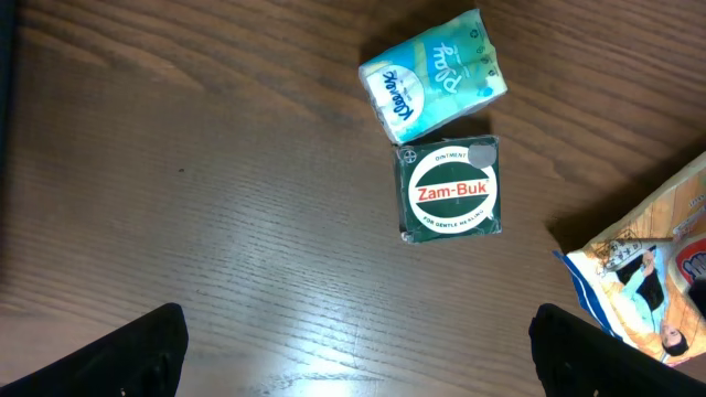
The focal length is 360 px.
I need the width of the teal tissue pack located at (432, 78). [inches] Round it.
2 in.
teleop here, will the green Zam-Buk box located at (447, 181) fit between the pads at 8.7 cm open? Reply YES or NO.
YES.
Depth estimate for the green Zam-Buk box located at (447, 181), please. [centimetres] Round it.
22 cm.
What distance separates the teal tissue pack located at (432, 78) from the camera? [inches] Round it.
8 in.
